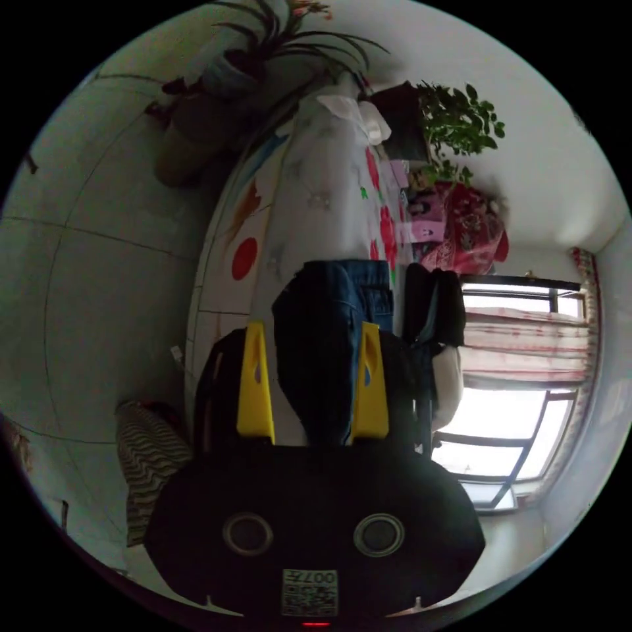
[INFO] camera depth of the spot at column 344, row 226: 24.9 centimeters
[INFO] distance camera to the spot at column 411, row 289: 79.3 centimeters
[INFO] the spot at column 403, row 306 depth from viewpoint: 78.1 centimeters
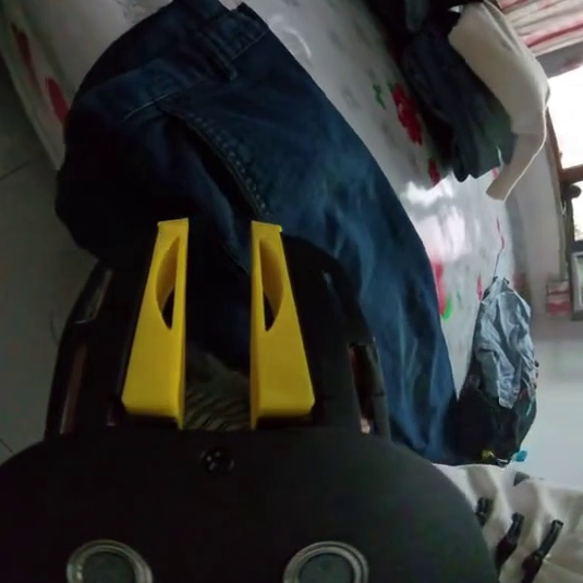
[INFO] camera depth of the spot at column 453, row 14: 46.9 centimeters
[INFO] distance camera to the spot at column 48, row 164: 68.3 centimeters
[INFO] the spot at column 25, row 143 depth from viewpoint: 62.2 centimeters
